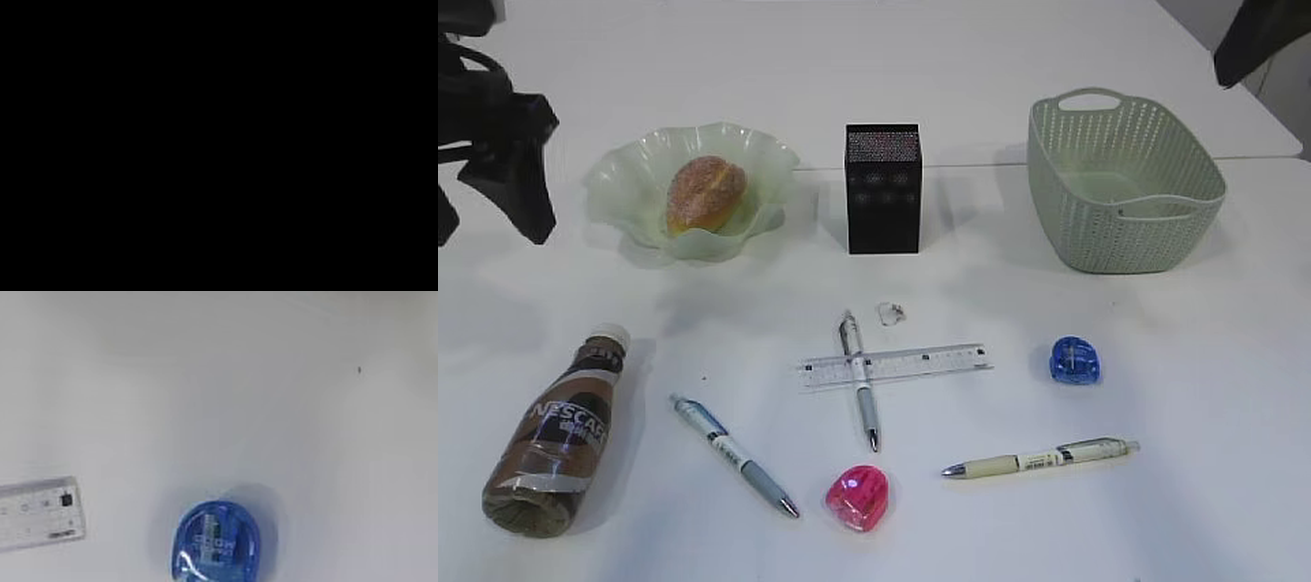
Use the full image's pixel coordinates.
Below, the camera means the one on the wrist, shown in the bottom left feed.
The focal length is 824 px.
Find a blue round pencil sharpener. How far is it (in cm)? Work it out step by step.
Position in the image: (218, 547)
Opposite edges: (173, 541), (260, 552)
Span in pixels = √((260 − 173)² + (552 − 541)²) = 88 px
Real span ≈ 3.7 cm
Distance from the camera = focal length × real span / span in pixels = 824 × 3.7 / 88 = 34.6 cm
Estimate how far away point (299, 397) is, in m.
0.361
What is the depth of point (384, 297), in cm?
35.5
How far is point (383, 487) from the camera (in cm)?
35.5
